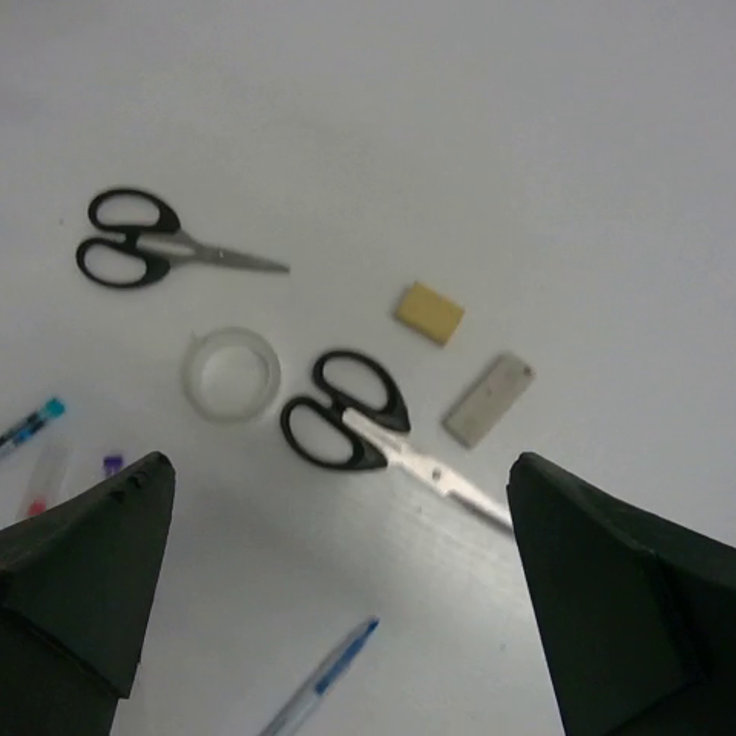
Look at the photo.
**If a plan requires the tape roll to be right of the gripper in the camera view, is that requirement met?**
no

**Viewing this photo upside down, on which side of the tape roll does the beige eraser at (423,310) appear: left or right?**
left

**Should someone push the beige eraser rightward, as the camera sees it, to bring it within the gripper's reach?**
no

